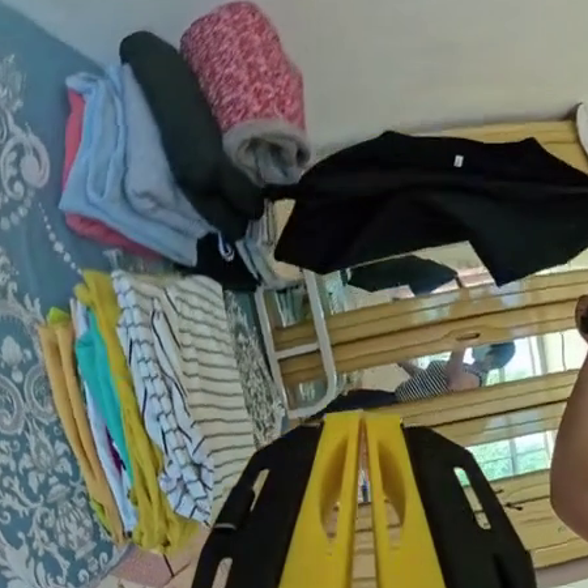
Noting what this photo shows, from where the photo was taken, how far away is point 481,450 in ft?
3.294

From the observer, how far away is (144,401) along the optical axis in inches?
13.33

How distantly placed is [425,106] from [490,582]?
49.05 inches

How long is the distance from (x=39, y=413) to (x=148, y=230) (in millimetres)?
305

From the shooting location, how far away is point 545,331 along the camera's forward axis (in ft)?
3.141

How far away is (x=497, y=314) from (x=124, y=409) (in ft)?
3.365

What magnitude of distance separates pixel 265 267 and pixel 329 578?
82.2 centimetres

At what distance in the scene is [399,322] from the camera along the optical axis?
108.4 cm

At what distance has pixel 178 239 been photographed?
0.625 metres

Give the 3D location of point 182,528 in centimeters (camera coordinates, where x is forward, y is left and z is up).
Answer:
(32.6, 13.0, -23.3)

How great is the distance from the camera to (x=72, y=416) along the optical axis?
37.4cm

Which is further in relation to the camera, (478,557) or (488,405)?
(488,405)

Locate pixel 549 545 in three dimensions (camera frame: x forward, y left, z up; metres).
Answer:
(0.879, -0.932, -0.858)

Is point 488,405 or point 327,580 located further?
point 488,405

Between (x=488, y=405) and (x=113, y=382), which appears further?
(x=488, y=405)

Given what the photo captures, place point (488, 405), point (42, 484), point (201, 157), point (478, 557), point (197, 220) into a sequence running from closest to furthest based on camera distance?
point (478, 557)
point (42, 484)
point (201, 157)
point (197, 220)
point (488, 405)

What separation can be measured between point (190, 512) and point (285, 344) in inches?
32.39

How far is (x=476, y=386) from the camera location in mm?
1025

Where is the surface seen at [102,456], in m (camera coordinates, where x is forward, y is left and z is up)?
(0.348, 0.216, -0.156)

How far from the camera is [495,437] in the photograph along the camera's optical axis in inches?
38.85

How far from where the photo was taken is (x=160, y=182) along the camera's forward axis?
474 millimetres

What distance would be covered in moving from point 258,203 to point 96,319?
0.329 metres

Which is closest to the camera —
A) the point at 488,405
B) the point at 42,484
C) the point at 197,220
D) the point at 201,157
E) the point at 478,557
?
the point at 478,557
